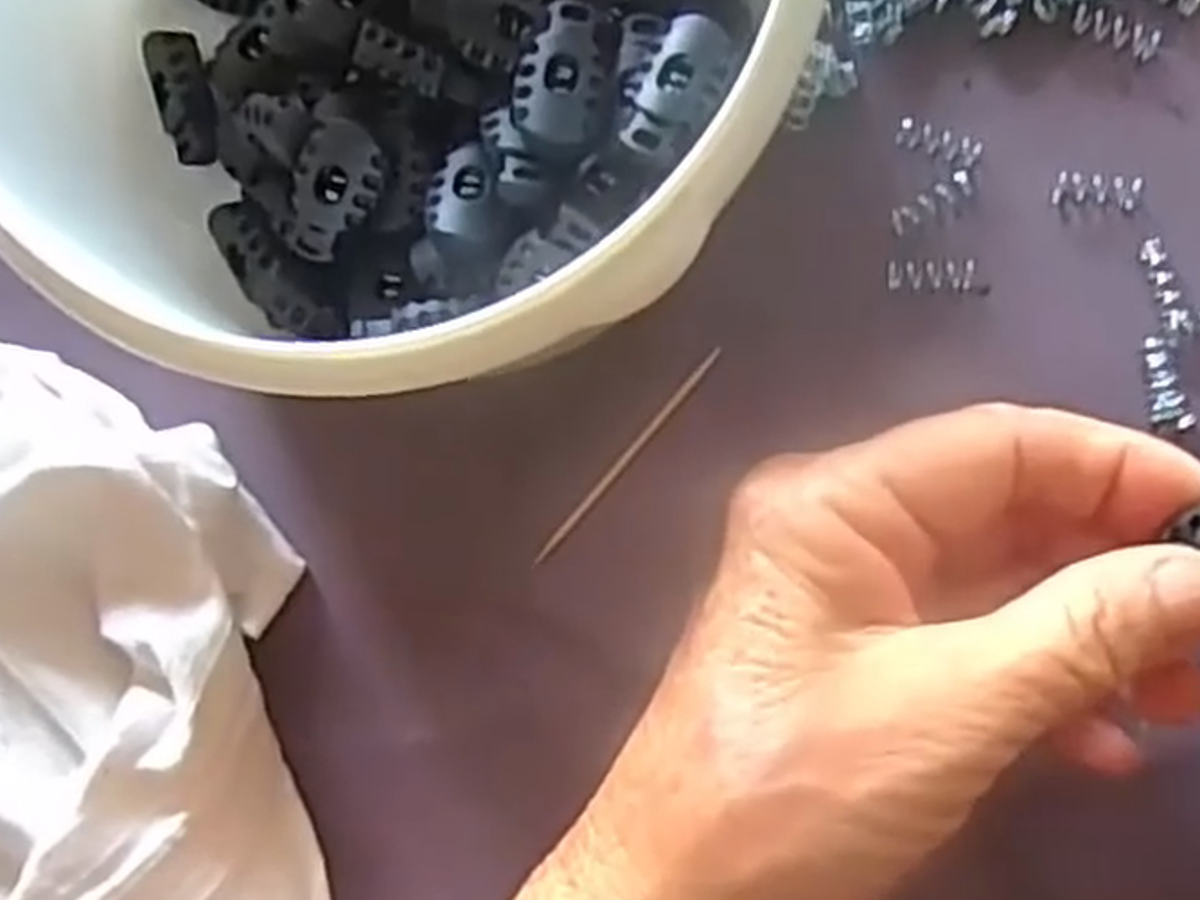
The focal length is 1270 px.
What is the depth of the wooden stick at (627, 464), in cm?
28.0
